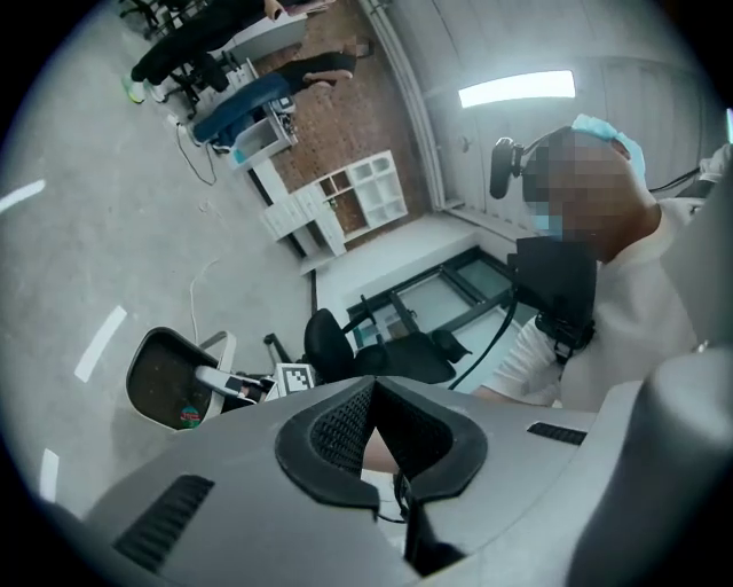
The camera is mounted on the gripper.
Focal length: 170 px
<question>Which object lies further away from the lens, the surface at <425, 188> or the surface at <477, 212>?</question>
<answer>the surface at <425, 188></answer>
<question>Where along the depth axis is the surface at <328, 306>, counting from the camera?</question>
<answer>219 cm</answer>
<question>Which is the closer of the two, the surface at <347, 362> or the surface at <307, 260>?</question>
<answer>the surface at <347, 362></answer>
